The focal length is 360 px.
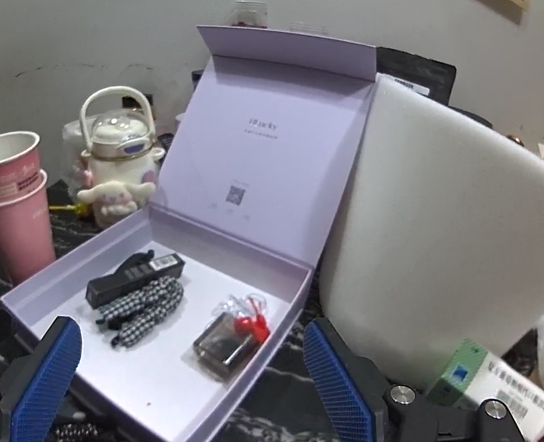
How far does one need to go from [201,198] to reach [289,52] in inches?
8.12

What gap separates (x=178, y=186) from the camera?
418 mm

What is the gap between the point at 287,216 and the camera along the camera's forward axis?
37.7cm

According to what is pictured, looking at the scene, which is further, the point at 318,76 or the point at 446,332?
the point at 318,76

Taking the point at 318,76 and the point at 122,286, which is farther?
the point at 318,76

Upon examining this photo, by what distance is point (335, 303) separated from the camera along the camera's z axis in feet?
1.20

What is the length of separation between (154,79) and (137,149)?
0.28 metres

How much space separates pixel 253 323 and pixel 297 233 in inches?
4.12

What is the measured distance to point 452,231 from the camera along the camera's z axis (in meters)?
0.25

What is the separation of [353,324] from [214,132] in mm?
271

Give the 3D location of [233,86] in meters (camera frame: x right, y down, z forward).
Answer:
(-0.044, -0.171, 0.427)

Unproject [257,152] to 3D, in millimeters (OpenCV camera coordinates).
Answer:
(-15, -78, 400)

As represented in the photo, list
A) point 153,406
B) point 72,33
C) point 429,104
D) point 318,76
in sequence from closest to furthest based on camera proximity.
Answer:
1. point 429,104
2. point 153,406
3. point 318,76
4. point 72,33

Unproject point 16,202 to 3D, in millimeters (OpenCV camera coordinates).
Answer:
(-233, -18, 266)

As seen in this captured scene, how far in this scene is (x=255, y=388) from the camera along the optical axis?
298 millimetres

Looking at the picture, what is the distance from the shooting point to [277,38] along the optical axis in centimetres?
37.6

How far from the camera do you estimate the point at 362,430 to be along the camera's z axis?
0.243 ft

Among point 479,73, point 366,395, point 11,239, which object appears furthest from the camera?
point 479,73

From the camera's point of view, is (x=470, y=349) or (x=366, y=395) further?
(x=470, y=349)

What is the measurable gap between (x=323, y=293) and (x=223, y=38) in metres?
0.33

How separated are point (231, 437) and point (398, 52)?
1.456ft

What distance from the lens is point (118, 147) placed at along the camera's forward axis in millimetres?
372

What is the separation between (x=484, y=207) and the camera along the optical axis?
0.716 ft
